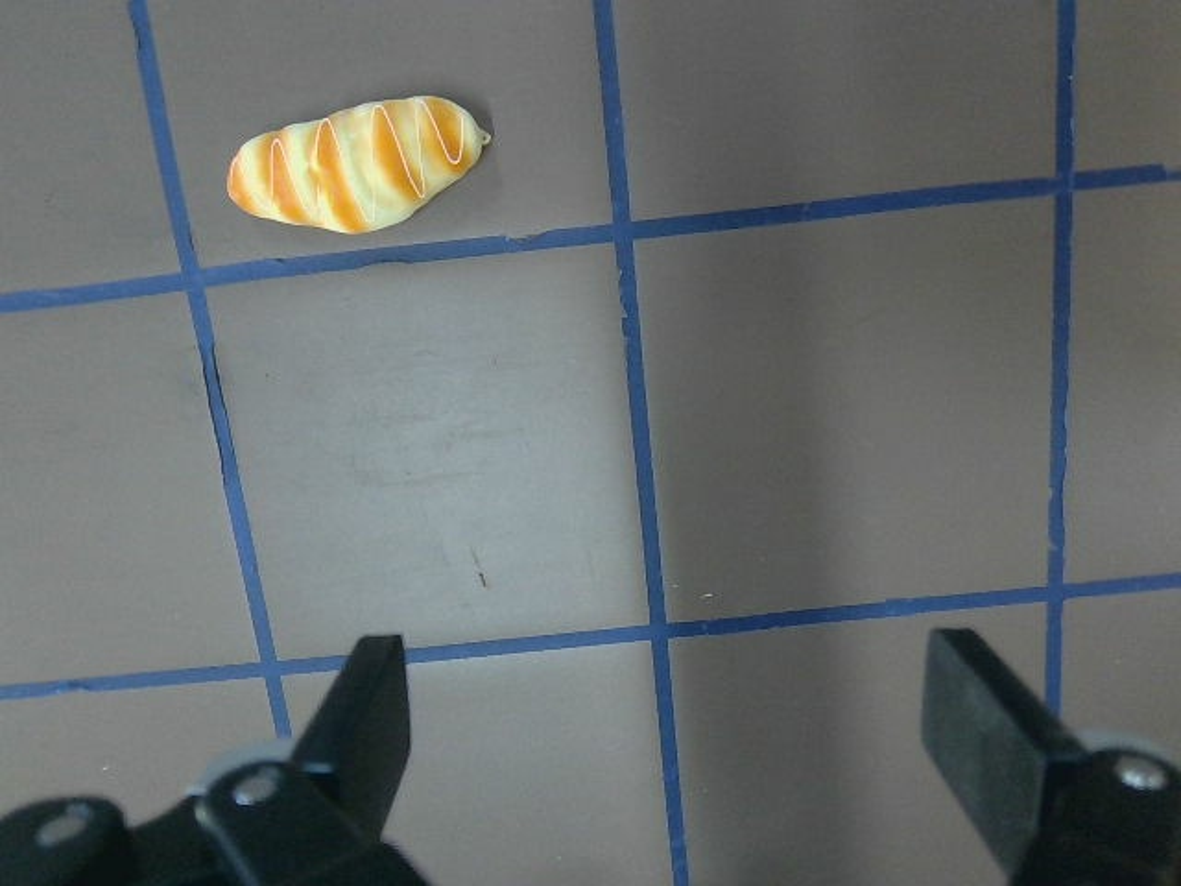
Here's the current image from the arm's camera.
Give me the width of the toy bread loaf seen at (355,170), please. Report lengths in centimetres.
5.7 centimetres.

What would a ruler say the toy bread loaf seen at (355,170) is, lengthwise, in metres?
0.134 metres.

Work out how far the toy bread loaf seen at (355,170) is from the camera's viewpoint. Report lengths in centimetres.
42.7 centimetres.

